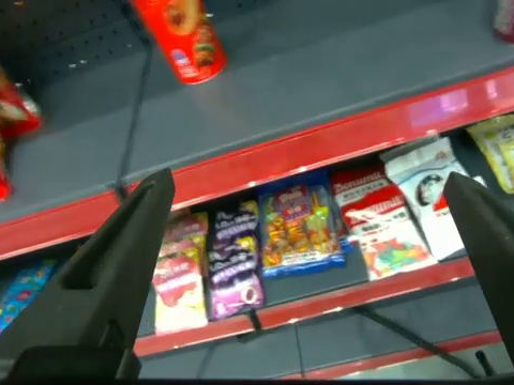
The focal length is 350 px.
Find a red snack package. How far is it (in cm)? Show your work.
Position in the image: (175, 17)
Edge pixels: (161, 46), (208, 19)
Size in pixels = sqrt((208 - 161)^2 + (46 - 19)^2) = 54 px
True size: about 6.3 cm
Depth = focal length * true size / size in pixels = 350 * 6.3 / 54 = 40.8 cm
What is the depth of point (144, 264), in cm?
9.8
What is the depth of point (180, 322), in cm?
71.0
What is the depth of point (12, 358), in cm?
6.1
